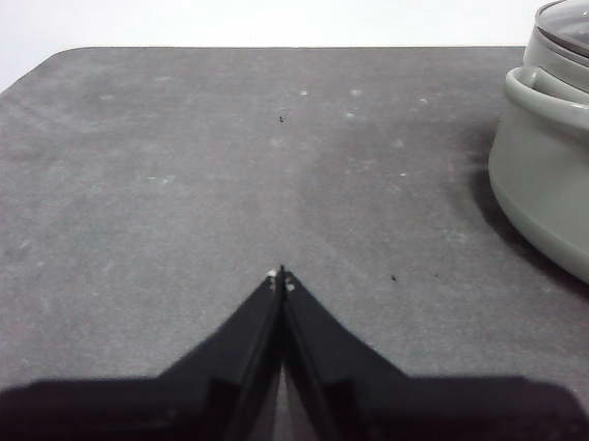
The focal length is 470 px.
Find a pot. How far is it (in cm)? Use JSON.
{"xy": [546, 165], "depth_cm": 27.9}
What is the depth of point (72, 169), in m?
0.414
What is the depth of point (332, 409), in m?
0.068
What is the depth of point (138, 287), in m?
0.295
